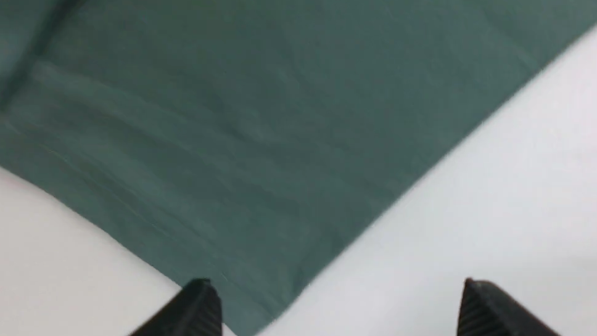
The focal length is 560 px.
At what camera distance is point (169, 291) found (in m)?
0.223

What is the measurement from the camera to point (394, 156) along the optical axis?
19.9cm

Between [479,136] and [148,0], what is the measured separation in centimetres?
12.1

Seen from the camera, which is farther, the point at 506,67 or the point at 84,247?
the point at 84,247

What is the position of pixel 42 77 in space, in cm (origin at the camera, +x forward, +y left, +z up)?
(19.1, 8.5, 3.0)

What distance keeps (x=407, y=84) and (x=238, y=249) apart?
0.290 ft

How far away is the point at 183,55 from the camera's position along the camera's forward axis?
18.7 cm

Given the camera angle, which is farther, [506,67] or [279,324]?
[279,324]

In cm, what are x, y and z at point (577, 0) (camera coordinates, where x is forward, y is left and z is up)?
(17.9, -9.1, 5.4)

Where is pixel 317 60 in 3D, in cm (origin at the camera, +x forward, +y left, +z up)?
(18.7, -0.6, 3.6)

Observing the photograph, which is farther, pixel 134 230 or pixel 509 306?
pixel 134 230

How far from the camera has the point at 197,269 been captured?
21.7 centimetres

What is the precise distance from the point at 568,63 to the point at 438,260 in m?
0.086

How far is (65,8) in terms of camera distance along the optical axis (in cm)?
18.4

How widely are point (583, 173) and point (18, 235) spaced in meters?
0.209

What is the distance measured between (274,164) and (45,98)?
0.261 ft

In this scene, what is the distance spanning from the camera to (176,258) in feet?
0.706

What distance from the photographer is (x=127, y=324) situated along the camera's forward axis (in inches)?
9.00

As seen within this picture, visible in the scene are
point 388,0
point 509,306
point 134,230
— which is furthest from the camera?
point 134,230

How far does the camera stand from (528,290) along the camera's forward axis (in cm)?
21.9

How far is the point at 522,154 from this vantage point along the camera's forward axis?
19.9 cm

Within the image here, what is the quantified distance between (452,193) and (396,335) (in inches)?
2.62

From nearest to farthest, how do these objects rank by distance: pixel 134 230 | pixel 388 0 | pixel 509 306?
pixel 509 306 → pixel 388 0 → pixel 134 230
